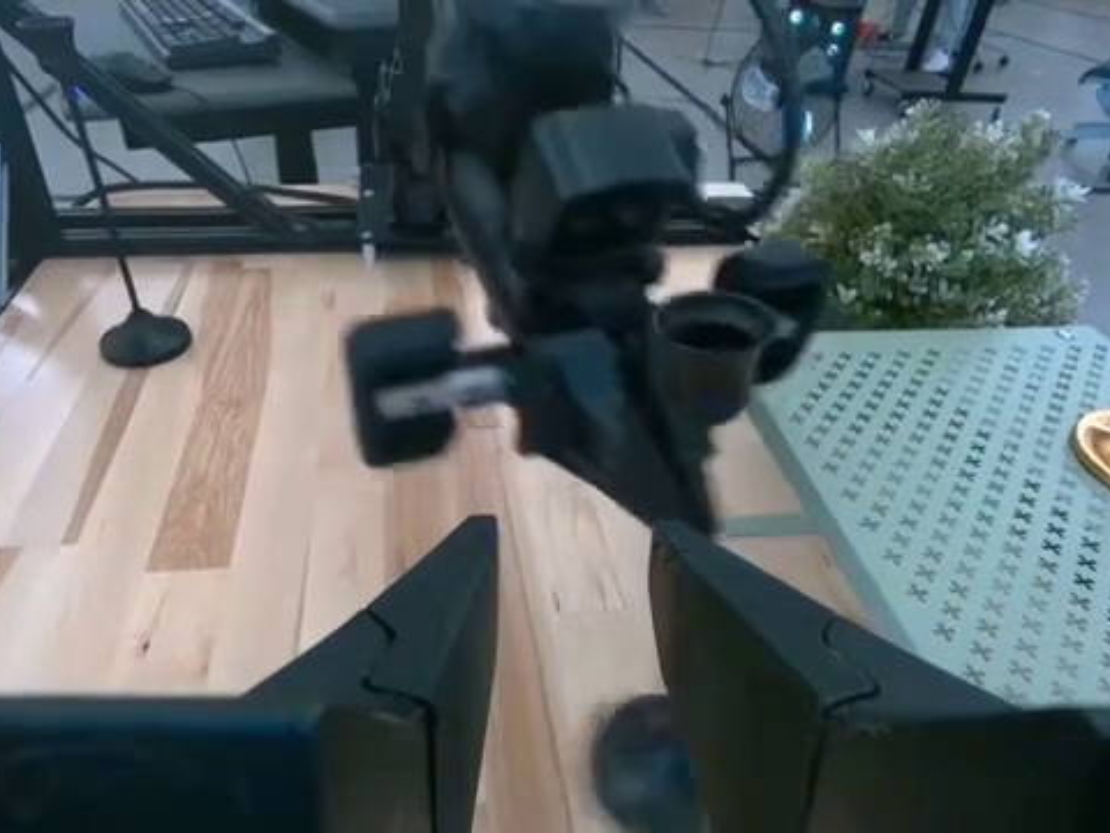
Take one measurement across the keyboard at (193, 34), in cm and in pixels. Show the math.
Real size ≈ 18.0 cm
Endpoints: (137, 34), (274, 34)
Apparent size = 274 − 137 = 137 px
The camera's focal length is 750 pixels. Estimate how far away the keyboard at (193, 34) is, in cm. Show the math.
Depth = focal length × real size ÷ apparent size = 750 × 18.0 ÷ 137 = 98.5 cm
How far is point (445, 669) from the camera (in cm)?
6.5
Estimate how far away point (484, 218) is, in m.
0.283
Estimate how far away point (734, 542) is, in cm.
44.7
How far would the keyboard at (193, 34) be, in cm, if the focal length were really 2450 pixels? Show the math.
Depth = focal length × real size ÷ apparent size = 2450 × 18.0 ÷ 137 = 321.9 cm
